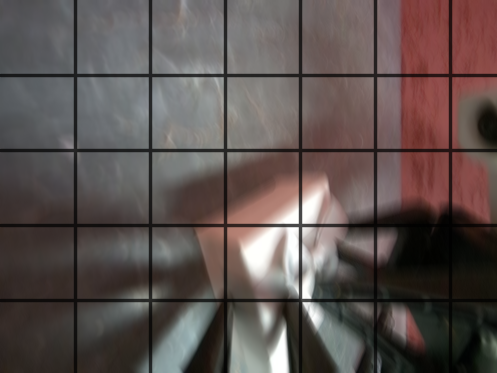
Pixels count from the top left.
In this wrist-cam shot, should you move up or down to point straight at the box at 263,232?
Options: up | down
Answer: up
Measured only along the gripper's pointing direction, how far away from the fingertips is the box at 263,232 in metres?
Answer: 0.006 m
